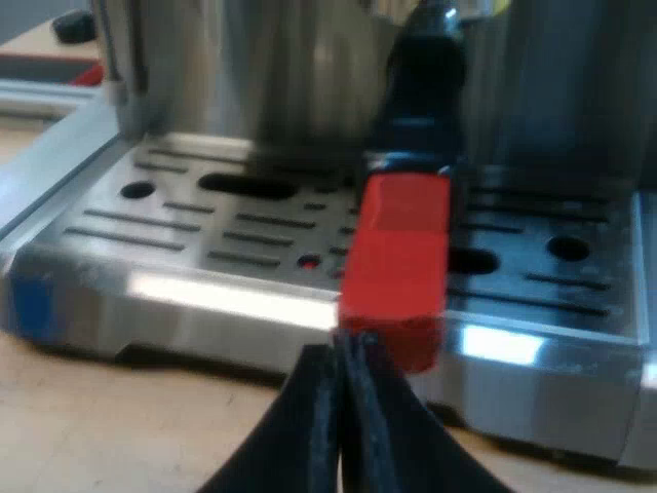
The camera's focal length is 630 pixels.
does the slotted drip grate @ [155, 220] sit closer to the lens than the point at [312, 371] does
No
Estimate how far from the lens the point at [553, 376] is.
23.6 centimetres
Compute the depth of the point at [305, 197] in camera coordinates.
32.7 centimetres
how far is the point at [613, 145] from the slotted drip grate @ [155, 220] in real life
22.9 centimetres
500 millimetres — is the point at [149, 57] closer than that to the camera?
Yes
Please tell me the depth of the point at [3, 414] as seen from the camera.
29.9 centimetres
